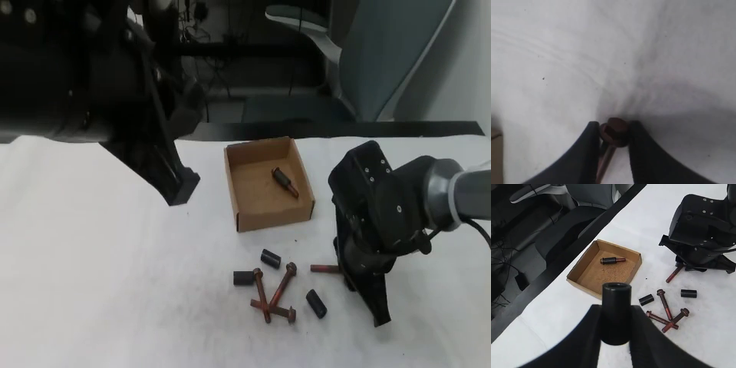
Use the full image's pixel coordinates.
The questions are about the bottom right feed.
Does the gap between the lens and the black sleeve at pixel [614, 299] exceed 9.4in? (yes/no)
no
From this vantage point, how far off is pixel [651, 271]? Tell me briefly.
The depth is 19.7in.
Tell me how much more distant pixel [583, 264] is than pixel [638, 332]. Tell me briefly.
Looks like 18.0in.
